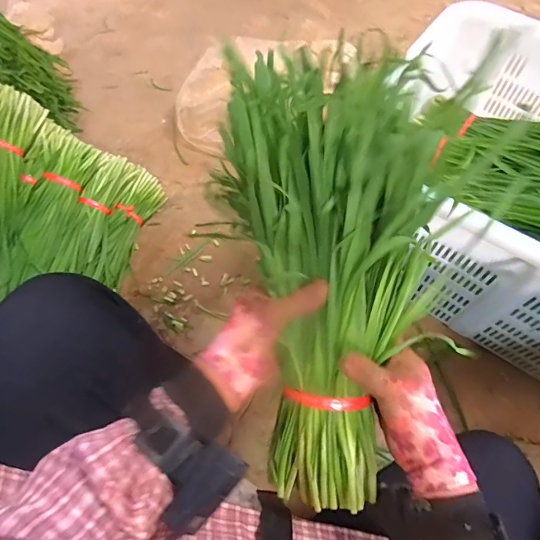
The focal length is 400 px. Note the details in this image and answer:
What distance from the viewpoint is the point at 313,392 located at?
0.385 m

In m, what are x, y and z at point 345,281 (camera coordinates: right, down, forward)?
(0.069, 0.010, 0.366)

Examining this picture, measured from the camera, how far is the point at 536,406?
2.531 ft

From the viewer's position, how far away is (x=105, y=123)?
1132 mm

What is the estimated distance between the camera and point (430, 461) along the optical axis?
32.7cm

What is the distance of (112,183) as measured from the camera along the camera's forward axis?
2.827ft

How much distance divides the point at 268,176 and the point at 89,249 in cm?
56.5

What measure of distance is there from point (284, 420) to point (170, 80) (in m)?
1.158

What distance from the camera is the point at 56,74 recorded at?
115.9cm

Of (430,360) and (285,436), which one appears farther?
(430,360)

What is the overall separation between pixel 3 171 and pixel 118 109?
462mm

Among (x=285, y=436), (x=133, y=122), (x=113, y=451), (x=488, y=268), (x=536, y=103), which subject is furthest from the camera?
(x=133, y=122)

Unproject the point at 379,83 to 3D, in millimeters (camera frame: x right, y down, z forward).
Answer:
(111, -190, 411)

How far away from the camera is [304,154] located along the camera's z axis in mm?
393

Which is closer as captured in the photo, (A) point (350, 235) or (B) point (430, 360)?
(A) point (350, 235)

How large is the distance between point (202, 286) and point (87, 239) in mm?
253

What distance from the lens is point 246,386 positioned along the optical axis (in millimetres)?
368

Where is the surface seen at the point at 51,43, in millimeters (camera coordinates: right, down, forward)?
(-657, -682, 1218)

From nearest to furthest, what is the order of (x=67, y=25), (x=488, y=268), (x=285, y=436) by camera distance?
(x=285, y=436) → (x=488, y=268) → (x=67, y=25)

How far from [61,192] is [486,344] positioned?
891mm

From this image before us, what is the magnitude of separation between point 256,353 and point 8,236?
2.237 ft

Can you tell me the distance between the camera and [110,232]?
0.874 metres

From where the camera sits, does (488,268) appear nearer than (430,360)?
Yes
